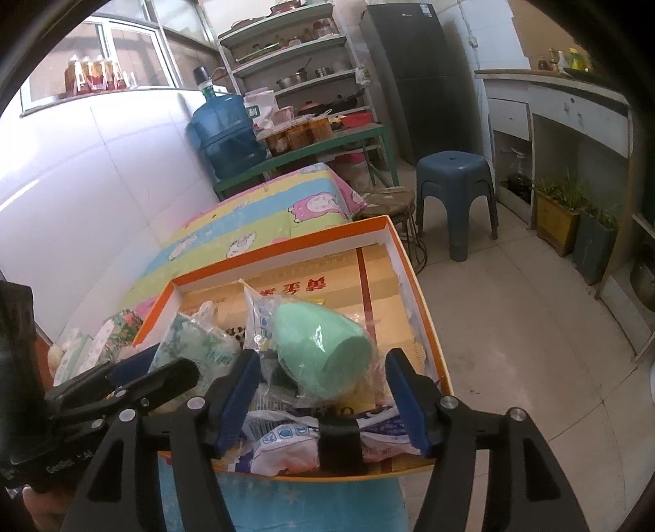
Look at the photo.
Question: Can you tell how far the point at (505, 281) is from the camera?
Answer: 77.5 centimeters

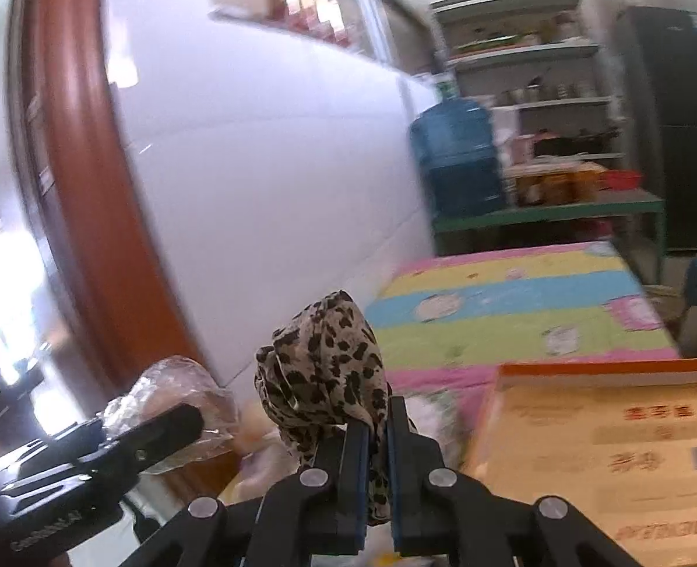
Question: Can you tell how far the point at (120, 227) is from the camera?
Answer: 30.8 centimeters

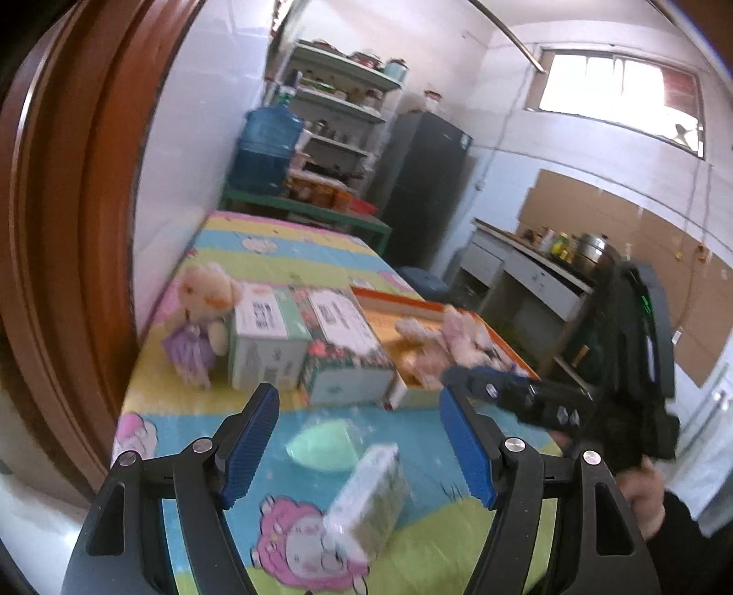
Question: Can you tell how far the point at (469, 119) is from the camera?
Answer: 232.4 centimeters

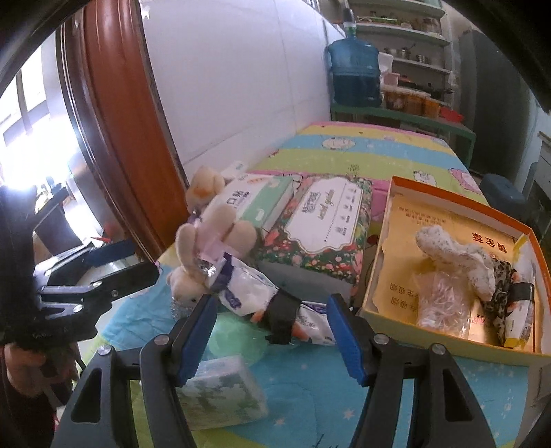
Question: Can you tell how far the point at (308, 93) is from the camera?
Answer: 64.6 centimeters

